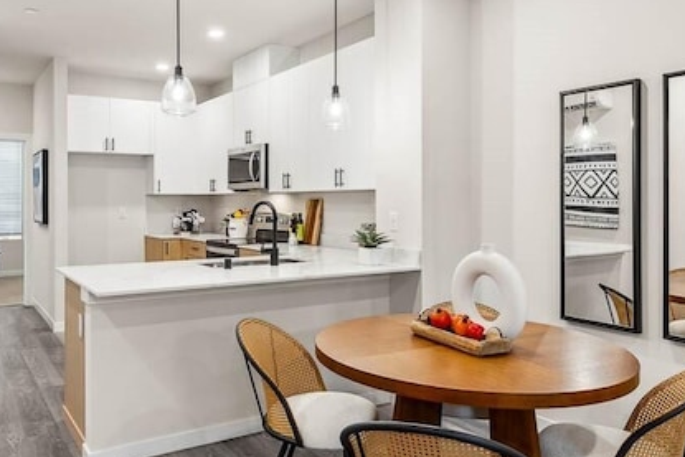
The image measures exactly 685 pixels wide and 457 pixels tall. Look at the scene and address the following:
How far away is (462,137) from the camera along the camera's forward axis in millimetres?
3808

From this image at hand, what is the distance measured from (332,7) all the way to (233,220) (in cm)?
234

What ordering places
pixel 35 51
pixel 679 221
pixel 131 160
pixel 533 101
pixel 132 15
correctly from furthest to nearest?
pixel 131 160, pixel 35 51, pixel 132 15, pixel 533 101, pixel 679 221

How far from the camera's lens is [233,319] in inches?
129

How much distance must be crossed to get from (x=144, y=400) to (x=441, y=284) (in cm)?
182

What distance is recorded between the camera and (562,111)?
3.28 m

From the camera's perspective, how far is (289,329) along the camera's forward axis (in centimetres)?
349

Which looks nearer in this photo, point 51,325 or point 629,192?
point 629,192

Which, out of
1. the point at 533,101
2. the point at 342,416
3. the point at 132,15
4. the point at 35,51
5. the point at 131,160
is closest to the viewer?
the point at 342,416

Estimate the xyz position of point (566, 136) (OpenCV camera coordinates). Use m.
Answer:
(1.15, -0.48, 3.26)

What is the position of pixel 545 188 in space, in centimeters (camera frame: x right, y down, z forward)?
(109, -22, 343)

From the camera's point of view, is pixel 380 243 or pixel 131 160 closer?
pixel 380 243

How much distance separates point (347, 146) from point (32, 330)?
145 inches

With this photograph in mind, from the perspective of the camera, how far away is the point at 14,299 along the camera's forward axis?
24.5 feet

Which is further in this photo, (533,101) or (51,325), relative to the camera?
(51,325)

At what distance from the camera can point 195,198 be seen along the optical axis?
24.0ft

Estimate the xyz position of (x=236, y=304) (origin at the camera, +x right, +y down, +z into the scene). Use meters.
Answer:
(-0.57, 0.41, 3.30)

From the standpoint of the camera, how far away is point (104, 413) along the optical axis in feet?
9.63

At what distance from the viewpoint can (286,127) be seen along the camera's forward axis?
5082 millimetres

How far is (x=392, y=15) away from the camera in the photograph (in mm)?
3829

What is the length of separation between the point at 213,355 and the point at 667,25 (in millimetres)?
2693

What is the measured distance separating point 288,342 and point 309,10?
285cm

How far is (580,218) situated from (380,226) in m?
1.21
